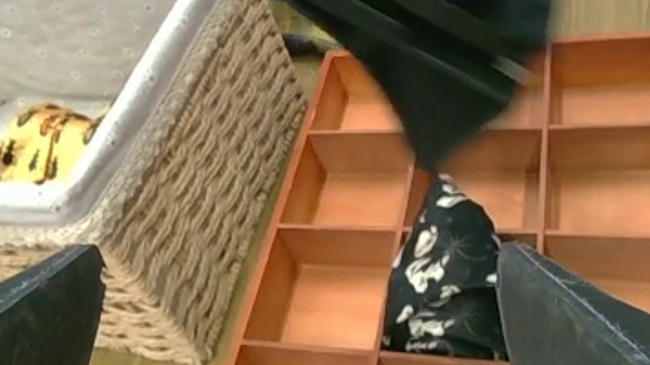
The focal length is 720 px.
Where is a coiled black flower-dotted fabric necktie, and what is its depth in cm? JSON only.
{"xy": [442, 298], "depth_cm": 36.2}
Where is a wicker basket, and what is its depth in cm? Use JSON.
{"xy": [139, 20], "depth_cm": 58.2}
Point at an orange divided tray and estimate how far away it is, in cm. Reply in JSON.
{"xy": [594, 179], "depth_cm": 48.0}
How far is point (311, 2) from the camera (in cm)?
26.2
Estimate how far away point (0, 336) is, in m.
0.10
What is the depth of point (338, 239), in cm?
47.7
